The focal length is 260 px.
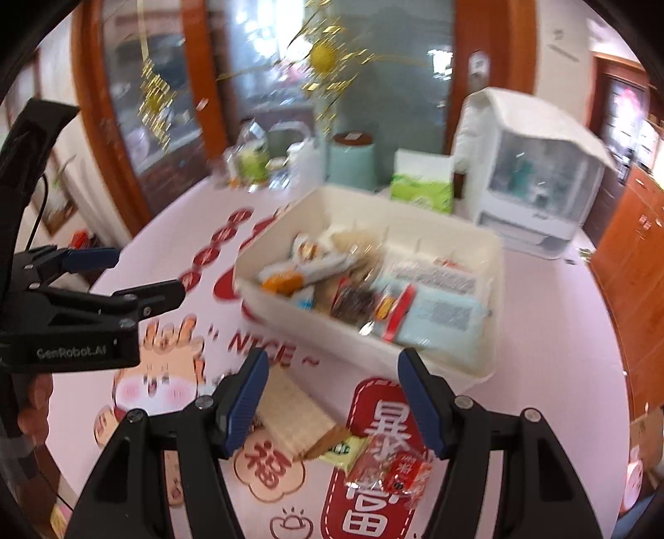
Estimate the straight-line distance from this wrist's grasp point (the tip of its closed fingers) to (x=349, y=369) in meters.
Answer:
0.165

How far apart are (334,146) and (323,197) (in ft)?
0.475

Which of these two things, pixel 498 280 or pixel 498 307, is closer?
pixel 498 307

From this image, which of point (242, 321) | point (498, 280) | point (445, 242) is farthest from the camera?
point (445, 242)

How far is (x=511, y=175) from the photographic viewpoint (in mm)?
319

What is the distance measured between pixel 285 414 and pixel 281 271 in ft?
0.599

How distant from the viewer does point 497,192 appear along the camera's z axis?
1.106 ft

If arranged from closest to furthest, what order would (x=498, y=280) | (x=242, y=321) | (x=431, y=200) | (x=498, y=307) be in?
(x=498, y=307) < (x=498, y=280) < (x=242, y=321) < (x=431, y=200)

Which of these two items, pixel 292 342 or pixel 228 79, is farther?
pixel 228 79

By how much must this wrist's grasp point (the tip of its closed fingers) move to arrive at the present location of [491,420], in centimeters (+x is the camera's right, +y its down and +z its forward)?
(5.2, 0.9, -6.5)

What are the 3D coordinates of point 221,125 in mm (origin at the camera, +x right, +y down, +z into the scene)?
(-306, -441, 545)

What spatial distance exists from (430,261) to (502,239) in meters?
0.173

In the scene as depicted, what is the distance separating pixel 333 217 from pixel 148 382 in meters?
0.401

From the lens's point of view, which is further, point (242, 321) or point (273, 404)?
point (242, 321)

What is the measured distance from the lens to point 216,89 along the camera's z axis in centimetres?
46.7

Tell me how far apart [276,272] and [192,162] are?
5.051 ft

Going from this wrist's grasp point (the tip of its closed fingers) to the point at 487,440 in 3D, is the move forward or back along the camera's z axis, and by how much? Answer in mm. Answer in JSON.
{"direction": "back", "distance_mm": 75}

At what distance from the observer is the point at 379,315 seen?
242 millimetres

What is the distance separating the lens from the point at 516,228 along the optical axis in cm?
36.7

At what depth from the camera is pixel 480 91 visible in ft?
0.880

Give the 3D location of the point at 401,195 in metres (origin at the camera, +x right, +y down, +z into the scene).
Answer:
(0.132, -0.174, 0.459)

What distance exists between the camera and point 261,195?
566 millimetres

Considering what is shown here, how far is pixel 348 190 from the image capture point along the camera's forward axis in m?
0.389

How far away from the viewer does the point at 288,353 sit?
0.982 feet

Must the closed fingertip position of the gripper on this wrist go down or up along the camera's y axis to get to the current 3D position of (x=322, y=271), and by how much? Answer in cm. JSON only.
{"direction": "up", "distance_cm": 5.4}

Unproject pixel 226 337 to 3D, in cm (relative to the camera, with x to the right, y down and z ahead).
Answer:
(-14.2, 7.0, 31.4)

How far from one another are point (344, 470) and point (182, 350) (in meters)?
0.259
